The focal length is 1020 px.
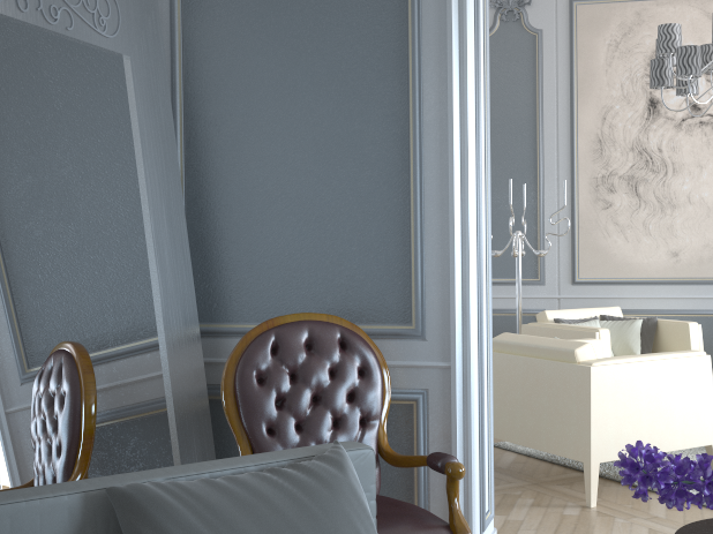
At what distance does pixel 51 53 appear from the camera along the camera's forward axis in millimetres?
2649

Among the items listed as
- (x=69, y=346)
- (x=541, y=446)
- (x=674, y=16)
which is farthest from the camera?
(x=674, y=16)

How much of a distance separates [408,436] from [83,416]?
0.99 metres

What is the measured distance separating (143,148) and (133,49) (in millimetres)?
292

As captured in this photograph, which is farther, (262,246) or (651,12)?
(651,12)

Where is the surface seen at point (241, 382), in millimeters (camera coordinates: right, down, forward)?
(-313, 317, 2844)

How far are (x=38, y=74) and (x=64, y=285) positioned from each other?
524 mm

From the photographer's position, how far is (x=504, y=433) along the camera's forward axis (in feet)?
14.4

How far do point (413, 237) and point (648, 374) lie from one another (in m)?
1.49

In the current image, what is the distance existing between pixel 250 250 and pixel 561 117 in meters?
3.78

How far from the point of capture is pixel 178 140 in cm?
330

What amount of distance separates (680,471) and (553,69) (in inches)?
189

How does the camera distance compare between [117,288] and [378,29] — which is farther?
[378,29]

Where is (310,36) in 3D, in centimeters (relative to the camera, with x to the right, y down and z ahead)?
(-14, -71, 316)

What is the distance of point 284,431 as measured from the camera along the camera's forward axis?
2.84 meters

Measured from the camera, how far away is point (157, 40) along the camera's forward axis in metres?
3.16

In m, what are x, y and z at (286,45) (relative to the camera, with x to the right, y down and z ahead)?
(-0.21, -0.69, 3.19)

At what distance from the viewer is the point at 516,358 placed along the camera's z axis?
14.3 feet

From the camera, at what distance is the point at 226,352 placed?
3278 millimetres

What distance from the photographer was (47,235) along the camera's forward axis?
2.54 meters

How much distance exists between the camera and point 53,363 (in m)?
2.50

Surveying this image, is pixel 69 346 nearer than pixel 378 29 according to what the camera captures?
Yes

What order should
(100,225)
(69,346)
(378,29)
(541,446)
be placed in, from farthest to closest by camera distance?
(541,446), (378,29), (100,225), (69,346)
